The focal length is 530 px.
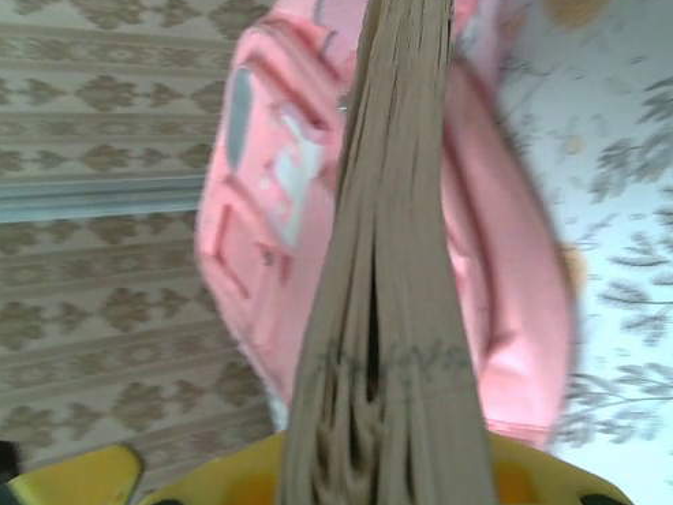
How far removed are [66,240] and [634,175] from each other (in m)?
0.789

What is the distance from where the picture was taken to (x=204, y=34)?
0.617 m

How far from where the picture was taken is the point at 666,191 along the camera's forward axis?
0.212m

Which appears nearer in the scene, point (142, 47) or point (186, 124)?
point (142, 47)

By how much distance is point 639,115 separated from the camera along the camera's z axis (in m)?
0.219

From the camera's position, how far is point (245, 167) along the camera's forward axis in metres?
0.485

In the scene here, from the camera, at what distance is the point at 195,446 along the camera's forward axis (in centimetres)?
75.7

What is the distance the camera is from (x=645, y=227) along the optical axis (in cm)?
22.3

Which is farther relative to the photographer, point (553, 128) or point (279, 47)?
point (279, 47)

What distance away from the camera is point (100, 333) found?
2.538ft

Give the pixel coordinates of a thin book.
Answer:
[389, 247]

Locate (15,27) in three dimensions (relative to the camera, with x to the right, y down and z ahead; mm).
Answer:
(-323, -227, 547)

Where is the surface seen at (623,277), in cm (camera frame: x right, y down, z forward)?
(13.1, 1.2, 23.6)

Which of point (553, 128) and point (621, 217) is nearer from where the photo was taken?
point (621, 217)

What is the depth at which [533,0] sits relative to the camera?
262 millimetres

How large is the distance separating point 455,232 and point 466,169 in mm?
33

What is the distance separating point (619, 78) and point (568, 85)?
27 mm

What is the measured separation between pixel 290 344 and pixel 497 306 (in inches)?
8.43
